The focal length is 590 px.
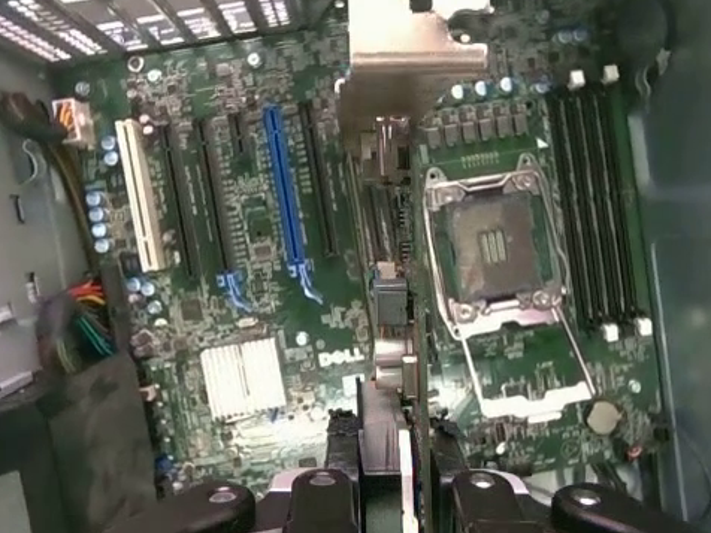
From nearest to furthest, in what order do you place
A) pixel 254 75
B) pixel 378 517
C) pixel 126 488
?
pixel 378 517 < pixel 126 488 < pixel 254 75

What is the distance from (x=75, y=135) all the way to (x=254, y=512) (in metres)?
0.279

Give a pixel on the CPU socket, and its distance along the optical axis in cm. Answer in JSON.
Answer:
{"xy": [501, 247], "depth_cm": 34.8}

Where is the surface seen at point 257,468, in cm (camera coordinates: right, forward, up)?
(-5.9, 35.8, -12.2)

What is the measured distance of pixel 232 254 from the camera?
346mm

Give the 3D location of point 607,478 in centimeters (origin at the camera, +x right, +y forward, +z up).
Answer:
(16.0, 37.2, -13.5)

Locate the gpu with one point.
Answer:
(392, 335)

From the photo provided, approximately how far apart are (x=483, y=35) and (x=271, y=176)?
0.490 ft

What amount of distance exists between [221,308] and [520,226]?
18.3 cm

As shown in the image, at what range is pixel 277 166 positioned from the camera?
1.095 feet

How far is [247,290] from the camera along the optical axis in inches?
13.71

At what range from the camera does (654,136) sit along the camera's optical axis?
1.068 ft

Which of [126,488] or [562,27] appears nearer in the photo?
[126,488]

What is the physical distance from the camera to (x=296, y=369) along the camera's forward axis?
0.353m

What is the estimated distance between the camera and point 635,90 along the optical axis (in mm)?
331

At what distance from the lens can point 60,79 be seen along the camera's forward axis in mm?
336

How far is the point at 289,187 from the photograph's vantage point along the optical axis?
336 mm

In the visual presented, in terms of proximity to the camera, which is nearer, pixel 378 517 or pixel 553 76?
pixel 378 517

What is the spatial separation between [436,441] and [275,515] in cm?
4.7
